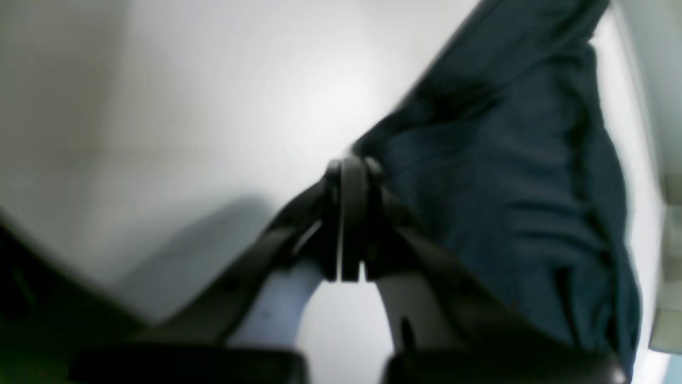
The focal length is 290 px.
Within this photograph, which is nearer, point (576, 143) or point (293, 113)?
point (293, 113)

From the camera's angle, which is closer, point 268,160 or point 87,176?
point 87,176

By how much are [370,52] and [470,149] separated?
0.333ft

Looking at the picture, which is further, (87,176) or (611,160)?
(611,160)

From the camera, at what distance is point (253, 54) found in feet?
0.415

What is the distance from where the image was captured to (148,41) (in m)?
0.105

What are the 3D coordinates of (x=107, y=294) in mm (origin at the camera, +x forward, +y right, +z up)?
(97, -81, -34)

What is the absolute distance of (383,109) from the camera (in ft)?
0.548

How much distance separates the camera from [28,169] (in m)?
0.086

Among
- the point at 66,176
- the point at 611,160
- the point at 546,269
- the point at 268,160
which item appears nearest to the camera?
the point at 66,176

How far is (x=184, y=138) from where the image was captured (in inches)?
4.34

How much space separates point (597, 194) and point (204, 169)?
1.374ft

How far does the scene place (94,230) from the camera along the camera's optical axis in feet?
0.308

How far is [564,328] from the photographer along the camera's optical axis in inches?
11.46

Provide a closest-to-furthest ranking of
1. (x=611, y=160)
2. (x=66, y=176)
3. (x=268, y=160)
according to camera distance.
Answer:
1. (x=66, y=176)
2. (x=268, y=160)
3. (x=611, y=160)

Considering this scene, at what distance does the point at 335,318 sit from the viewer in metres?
0.145

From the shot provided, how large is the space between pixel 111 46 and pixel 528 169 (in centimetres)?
29.3

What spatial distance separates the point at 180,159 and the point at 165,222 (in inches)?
0.95

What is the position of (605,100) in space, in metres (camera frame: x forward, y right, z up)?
(0.410, 0.372, 0.136)

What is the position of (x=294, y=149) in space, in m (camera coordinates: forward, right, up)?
(0.135, -0.024, 0.021)

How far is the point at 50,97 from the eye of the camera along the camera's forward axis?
0.090 metres

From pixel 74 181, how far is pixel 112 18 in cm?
5.8

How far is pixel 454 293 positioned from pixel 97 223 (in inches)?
4.36
